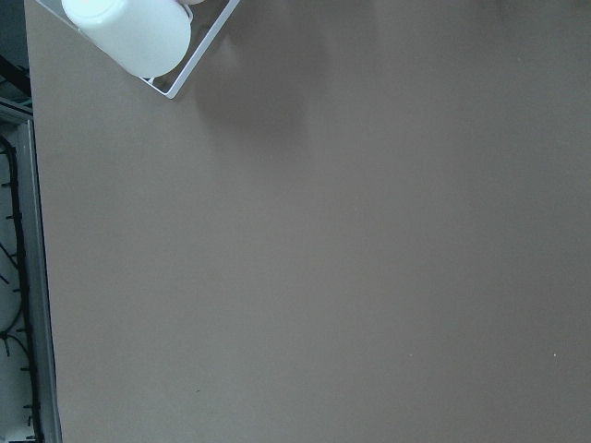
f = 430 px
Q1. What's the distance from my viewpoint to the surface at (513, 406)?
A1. 40.8 centimetres.

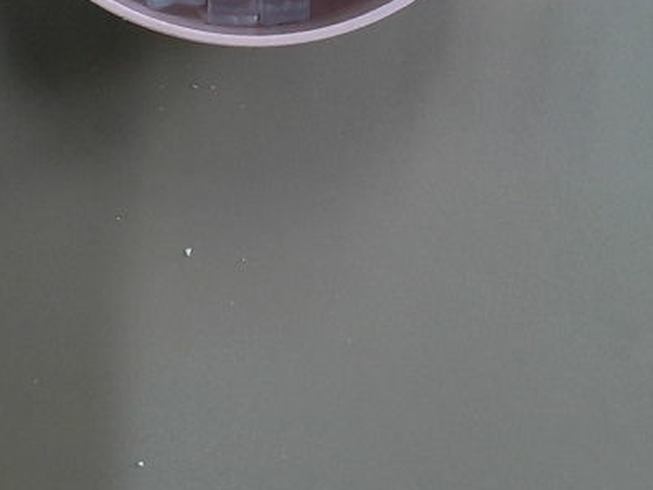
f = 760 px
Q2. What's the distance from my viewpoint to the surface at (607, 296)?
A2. 37.5 centimetres.

